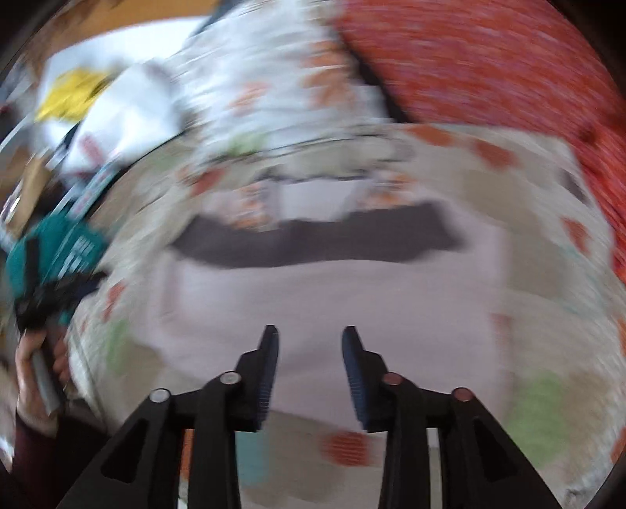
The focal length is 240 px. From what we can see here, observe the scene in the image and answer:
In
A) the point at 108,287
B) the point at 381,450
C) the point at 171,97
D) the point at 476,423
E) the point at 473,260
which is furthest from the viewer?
the point at 171,97

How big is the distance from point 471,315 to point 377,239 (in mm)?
129

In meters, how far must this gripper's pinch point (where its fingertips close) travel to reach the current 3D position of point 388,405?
0.069

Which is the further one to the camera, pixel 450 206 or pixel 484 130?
pixel 484 130

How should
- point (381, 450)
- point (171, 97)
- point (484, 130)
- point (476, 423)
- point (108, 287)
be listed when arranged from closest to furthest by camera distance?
point (476, 423), point (381, 450), point (484, 130), point (108, 287), point (171, 97)

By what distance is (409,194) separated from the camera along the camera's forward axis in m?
0.278

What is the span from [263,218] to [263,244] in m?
0.054

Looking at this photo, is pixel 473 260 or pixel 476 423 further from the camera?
pixel 473 260

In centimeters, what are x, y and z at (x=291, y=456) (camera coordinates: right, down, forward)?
(-1.6, 16.4, 16.4)

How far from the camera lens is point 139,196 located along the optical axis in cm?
55.3

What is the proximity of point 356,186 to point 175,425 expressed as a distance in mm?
325

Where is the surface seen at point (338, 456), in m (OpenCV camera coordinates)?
(0.024, 0.157, 0.156)

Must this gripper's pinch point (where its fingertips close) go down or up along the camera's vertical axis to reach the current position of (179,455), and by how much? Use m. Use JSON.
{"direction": "down", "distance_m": 0.021}

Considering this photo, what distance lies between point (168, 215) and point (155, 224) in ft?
0.131

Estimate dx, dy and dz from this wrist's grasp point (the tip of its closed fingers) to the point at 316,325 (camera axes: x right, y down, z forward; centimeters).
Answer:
(0.5, 1.4, 8.7)

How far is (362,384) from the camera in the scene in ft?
0.248

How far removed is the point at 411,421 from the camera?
5.4cm

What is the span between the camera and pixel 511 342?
16.0 centimetres

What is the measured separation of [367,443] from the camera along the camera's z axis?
158mm

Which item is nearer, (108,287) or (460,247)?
(460,247)

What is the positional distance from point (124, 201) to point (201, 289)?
1.685 ft

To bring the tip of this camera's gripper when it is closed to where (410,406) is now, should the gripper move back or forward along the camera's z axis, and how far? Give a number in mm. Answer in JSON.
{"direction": "back", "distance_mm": 70}

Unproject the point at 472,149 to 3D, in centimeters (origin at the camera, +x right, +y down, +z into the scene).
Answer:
(27.6, -20.3, 30.2)

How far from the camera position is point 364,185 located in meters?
0.311

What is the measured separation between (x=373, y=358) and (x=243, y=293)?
0.721 ft

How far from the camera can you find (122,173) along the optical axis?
0.560 metres

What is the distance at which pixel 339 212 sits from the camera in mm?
298
